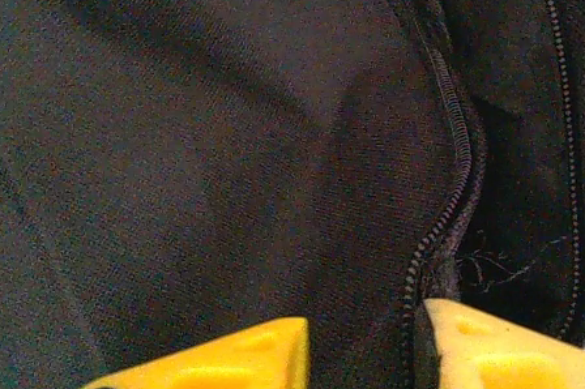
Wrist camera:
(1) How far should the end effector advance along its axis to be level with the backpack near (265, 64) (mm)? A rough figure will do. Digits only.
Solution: 117
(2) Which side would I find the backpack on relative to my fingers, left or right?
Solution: left
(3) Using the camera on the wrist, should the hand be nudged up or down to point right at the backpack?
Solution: up
